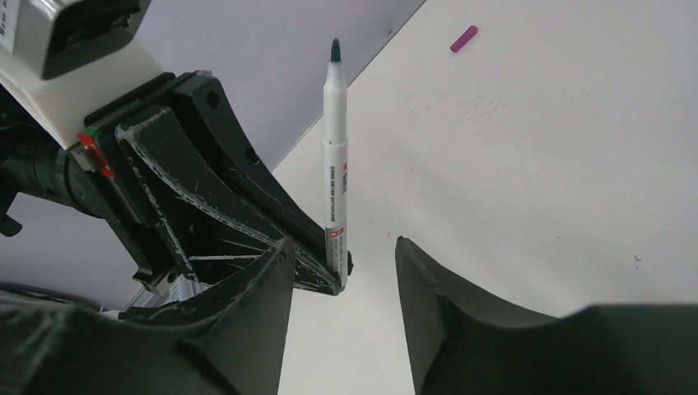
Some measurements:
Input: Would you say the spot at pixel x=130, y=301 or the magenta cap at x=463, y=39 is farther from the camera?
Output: the spot at pixel x=130, y=301
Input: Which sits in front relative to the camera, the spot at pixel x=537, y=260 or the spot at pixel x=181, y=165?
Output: the spot at pixel x=181, y=165
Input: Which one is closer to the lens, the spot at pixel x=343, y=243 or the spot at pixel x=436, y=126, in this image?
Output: the spot at pixel x=343, y=243
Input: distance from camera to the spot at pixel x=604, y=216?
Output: 11.9 in
